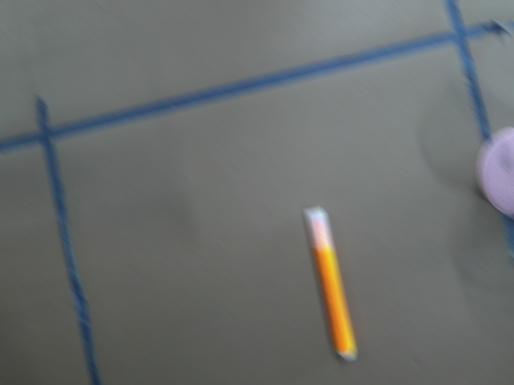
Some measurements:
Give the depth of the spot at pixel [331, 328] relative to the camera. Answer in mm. 338
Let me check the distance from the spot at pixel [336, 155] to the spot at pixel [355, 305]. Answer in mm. 139
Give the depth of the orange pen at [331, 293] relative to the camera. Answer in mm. 333
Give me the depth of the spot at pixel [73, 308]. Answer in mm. 349
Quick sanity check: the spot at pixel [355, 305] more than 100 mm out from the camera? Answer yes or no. Yes.
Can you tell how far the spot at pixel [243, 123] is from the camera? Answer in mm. 351
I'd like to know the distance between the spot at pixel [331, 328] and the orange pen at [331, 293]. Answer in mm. 34
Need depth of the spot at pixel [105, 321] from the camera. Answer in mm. 347
